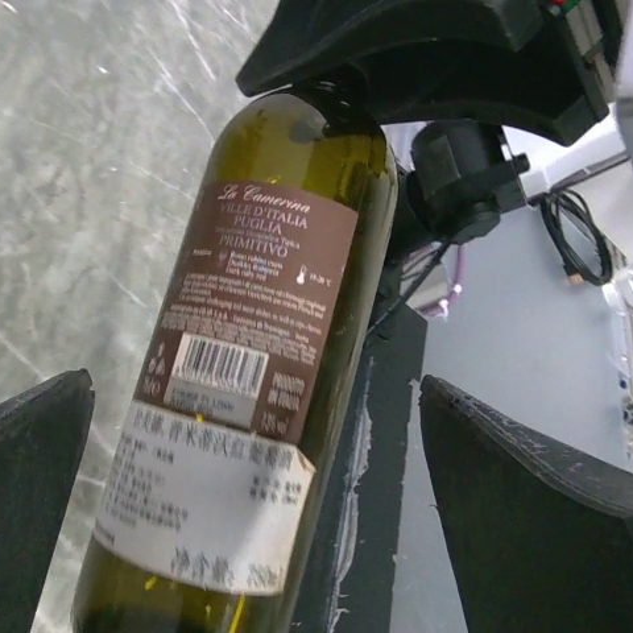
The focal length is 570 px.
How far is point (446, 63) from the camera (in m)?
0.216
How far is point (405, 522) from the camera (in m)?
0.431
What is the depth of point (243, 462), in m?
0.166
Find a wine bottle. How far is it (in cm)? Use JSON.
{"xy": [210, 504], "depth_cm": 16.5}
